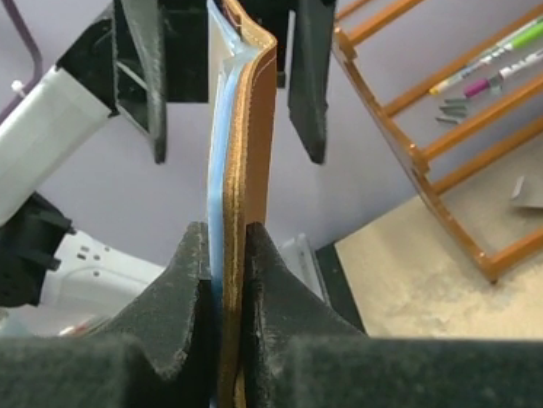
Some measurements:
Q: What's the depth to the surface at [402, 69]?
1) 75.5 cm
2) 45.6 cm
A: 1
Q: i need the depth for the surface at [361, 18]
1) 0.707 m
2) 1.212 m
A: 1
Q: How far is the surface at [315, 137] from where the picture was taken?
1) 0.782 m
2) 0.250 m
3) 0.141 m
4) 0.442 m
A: 2
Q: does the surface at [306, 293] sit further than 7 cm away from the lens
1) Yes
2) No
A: 1
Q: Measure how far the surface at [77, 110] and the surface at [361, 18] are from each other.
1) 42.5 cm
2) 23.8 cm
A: 1
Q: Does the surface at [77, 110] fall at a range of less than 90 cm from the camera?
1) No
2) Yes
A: 2
